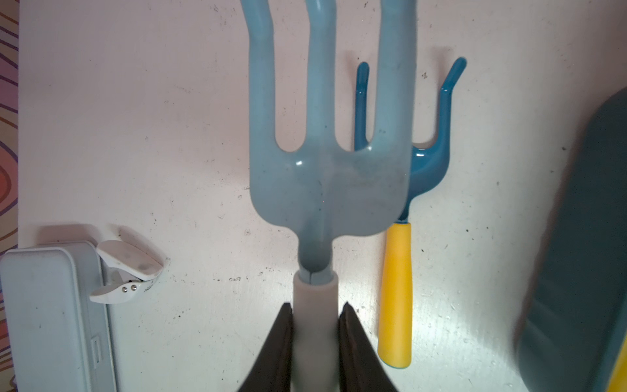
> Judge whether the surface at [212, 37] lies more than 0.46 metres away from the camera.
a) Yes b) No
b)
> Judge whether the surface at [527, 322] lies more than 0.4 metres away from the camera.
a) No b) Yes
a)
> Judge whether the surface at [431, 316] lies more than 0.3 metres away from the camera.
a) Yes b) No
b)
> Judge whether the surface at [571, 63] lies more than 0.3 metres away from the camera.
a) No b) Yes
a)
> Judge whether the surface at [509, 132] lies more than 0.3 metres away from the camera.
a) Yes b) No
b)
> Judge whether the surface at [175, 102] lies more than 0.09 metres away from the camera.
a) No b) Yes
b)
